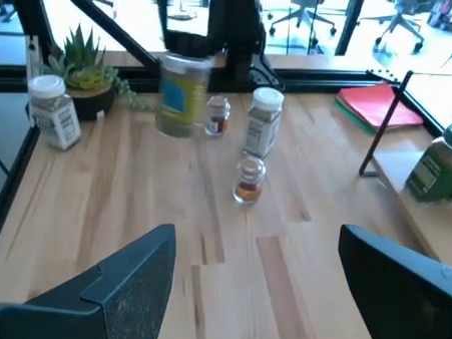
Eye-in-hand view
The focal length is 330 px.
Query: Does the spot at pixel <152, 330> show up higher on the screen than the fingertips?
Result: no
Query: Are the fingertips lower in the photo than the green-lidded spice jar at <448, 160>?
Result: yes
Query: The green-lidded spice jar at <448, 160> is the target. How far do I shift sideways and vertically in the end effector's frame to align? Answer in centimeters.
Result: right by 25.0 centimeters, then down by 5.3 centimeters
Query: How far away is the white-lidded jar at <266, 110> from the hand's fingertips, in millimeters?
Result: about 390 millimeters
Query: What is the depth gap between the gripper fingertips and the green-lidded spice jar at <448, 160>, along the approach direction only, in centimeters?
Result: about 27.4 centimeters
